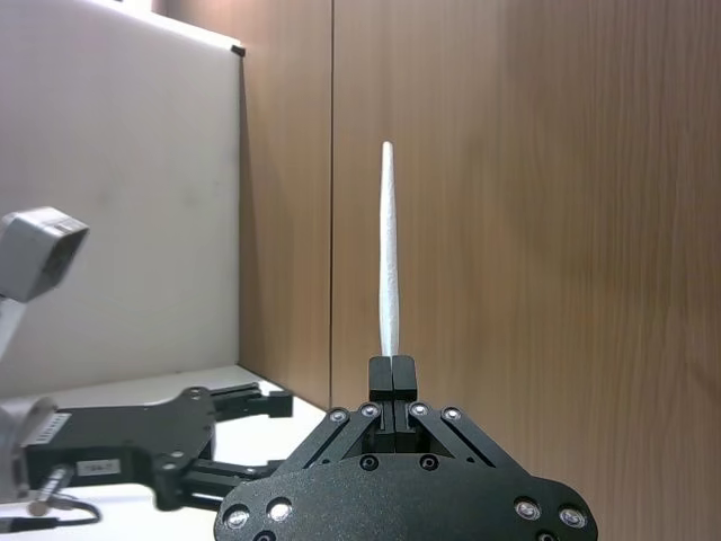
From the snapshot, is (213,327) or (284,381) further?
(213,327)

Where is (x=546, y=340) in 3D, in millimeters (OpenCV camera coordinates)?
(164, 63, 393)

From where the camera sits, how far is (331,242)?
687 mm

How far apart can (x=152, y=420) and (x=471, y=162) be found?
0.368 metres

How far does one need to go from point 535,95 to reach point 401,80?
0.653ft

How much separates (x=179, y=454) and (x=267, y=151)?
707mm

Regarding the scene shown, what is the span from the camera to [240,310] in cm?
102.5

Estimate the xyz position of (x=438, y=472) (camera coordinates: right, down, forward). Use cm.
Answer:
(1.9, 5.1, 11.2)

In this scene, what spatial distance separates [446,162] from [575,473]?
12.80 inches

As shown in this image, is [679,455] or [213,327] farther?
[213,327]

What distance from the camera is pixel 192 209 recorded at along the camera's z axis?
94.0cm

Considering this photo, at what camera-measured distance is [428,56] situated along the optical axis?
50.5cm

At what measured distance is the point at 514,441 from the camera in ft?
1.389

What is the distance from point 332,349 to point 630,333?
44.0cm

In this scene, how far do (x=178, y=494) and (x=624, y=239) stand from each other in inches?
13.87

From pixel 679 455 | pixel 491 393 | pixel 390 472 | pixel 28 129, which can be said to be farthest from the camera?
pixel 28 129

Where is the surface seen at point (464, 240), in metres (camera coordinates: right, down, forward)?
(0.108, -0.032, 0.468)

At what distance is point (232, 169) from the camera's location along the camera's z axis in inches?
38.81

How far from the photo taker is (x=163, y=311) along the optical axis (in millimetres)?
922

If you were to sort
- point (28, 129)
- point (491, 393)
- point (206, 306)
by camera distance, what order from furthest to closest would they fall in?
point (206, 306), point (28, 129), point (491, 393)

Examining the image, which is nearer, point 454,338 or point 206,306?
point 454,338

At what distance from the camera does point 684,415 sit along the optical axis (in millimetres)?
309

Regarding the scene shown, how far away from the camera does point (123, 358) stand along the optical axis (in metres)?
0.882
